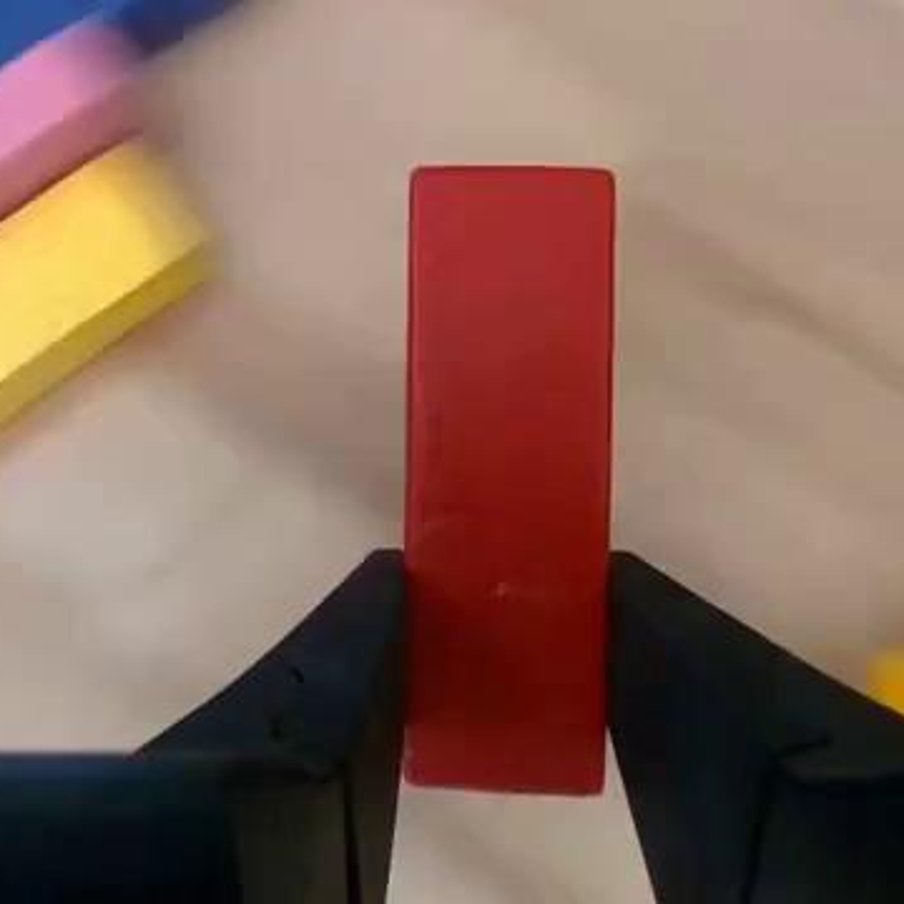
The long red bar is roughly 0.02 m across.
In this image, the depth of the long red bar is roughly 0.09 m.
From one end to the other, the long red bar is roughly 0.07 m.
